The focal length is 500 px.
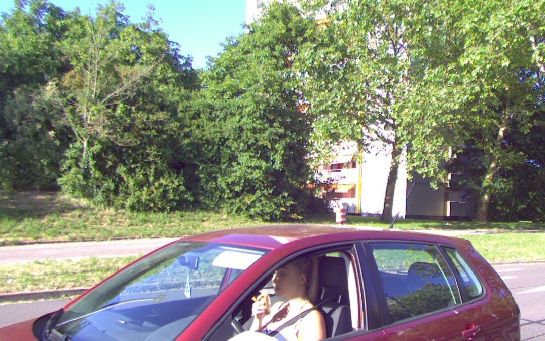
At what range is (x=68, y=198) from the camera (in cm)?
1926

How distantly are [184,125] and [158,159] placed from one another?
2455 millimetres

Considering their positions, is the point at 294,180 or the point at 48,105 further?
the point at 294,180

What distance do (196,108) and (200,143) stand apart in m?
1.78

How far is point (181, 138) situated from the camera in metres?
22.0

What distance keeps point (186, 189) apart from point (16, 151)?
6635 mm

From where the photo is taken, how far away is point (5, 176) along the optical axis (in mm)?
18856

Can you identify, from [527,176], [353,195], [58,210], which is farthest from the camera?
[353,195]

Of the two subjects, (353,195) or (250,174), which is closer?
(250,174)

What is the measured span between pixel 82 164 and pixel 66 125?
97.3 inches

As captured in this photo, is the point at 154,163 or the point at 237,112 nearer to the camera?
the point at 154,163

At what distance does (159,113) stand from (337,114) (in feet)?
26.0

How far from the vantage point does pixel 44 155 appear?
19.9m

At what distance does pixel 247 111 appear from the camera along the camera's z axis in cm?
2297

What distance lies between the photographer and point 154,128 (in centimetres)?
2195

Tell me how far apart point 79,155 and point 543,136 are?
3522 centimetres

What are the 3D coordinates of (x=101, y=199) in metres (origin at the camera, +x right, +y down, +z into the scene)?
(-6.46, 1.07, 19.38)

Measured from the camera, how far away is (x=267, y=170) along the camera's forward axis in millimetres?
23063

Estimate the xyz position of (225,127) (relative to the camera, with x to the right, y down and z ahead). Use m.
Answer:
(-2.07, -1.79, 22.76)

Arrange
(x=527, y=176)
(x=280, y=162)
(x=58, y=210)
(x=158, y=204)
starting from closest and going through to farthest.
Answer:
(x=58, y=210)
(x=158, y=204)
(x=280, y=162)
(x=527, y=176)

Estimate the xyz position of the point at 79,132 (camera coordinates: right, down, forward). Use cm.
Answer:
(-741, -135, 1996)

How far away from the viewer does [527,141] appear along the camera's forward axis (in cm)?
4017

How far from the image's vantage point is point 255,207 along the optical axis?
71.8 feet
